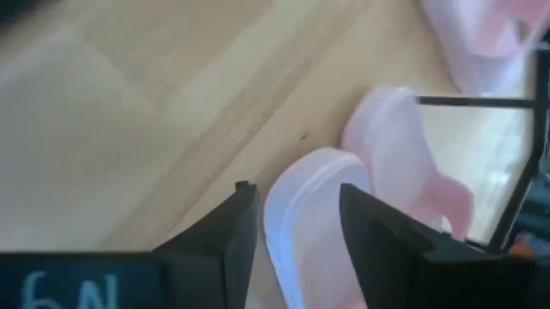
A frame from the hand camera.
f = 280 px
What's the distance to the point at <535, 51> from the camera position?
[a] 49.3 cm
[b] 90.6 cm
a
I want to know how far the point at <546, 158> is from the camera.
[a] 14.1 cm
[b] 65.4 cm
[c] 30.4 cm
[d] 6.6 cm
b
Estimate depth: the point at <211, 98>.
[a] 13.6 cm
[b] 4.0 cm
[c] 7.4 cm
a
